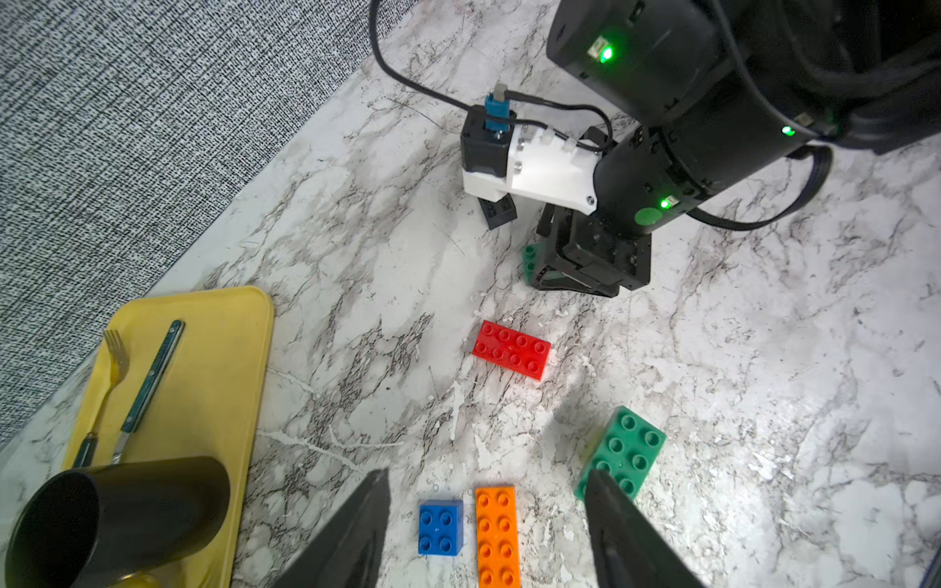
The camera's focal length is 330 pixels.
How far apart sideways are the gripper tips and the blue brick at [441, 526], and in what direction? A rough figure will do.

left by 30 mm

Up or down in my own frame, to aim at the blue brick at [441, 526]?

down

